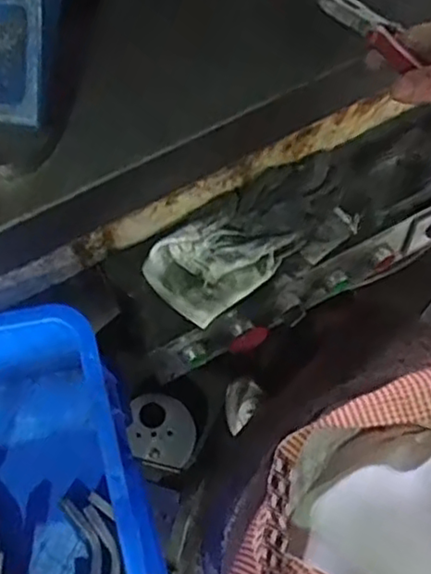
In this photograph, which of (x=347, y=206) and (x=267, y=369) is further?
(x=267, y=369)

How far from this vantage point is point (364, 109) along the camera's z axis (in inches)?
21.98

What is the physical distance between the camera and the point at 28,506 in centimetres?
62.8

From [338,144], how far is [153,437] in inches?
30.99

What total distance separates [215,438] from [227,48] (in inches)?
34.14

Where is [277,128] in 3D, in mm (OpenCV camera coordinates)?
(47, -121, 505)

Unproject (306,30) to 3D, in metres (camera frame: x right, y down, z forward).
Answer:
(0.065, -0.183, 0.477)

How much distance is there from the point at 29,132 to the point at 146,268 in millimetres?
176

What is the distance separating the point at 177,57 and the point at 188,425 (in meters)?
0.851

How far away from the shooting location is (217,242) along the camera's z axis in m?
0.567

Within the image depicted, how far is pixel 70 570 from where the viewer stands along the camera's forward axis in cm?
61.7

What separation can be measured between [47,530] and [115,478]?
0.236 meters

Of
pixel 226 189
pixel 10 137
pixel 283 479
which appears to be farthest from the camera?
pixel 226 189

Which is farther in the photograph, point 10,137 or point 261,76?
point 261,76

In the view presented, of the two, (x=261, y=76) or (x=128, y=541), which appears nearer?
(x=128, y=541)

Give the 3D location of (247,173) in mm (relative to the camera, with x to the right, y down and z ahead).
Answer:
(26, -95, 555)

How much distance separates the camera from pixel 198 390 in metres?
1.243

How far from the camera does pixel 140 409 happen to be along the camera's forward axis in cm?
122.2

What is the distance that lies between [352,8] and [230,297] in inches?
9.12

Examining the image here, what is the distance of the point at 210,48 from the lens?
1.649 feet

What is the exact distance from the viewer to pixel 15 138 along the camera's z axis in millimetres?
418

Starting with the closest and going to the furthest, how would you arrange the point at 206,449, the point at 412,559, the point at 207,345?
the point at 412,559 < the point at 207,345 < the point at 206,449

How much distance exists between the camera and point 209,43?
502 millimetres
